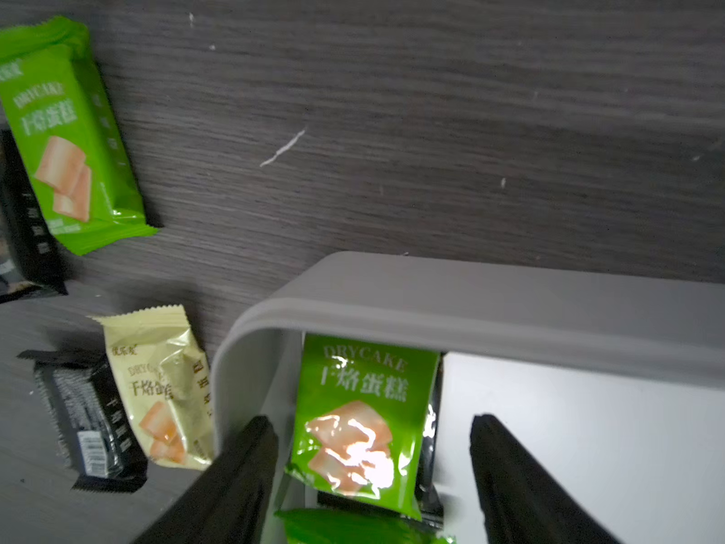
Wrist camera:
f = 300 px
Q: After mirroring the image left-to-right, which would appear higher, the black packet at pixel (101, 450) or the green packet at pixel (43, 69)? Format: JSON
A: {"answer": "the green packet"}
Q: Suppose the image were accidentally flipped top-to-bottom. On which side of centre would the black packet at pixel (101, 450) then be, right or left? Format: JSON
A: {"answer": "left"}
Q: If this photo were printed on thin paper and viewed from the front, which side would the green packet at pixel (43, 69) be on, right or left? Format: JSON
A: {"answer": "left"}
